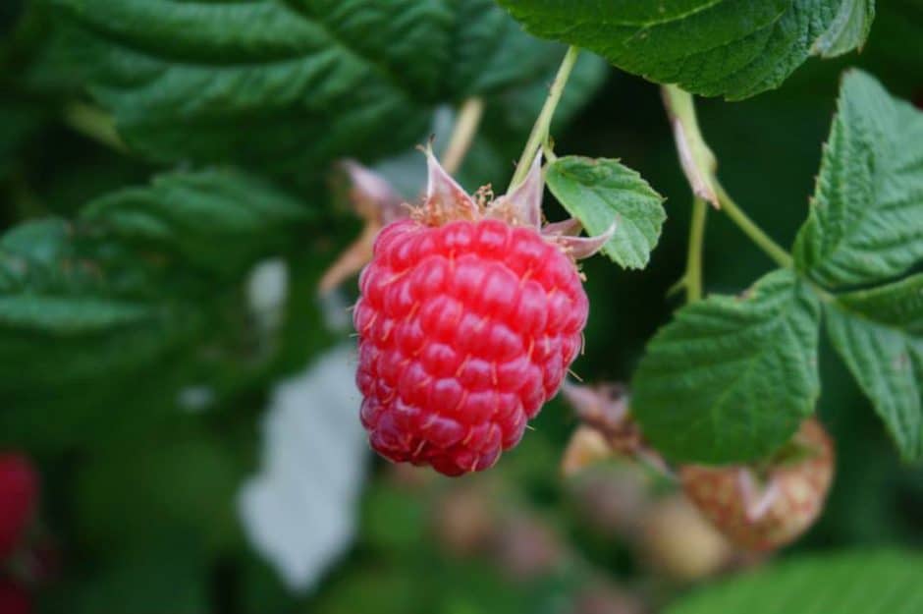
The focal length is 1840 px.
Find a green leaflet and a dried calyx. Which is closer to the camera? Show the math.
Green leaflet: pixel (201, 217), depth ≈ 19.1 cm
Dried calyx: pixel (445, 211), depth ≈ 15.3 cm
Depths: 15.3 < 19.1
Closer: dried calyx
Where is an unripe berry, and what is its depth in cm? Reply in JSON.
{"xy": [767, 493], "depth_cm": 17.9}
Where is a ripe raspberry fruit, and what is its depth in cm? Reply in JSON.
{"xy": [465, 322], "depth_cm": 14.8}
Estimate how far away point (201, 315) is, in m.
0.208
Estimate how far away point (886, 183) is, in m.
0.170
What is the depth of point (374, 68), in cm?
18.8
